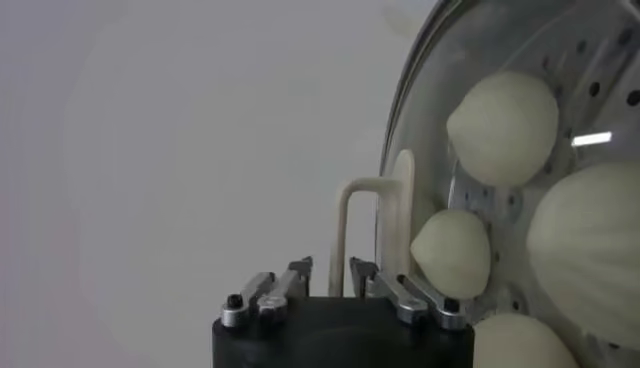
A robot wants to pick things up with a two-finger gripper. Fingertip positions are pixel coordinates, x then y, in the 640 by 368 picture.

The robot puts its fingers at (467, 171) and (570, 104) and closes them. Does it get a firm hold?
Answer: Yes

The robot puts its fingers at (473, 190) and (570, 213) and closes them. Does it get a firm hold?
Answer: No

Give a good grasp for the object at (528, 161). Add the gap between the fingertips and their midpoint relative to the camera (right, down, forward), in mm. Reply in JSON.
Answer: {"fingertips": [[502, 68], [509, 193]], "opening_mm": 81, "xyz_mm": [117, -35, 207]}

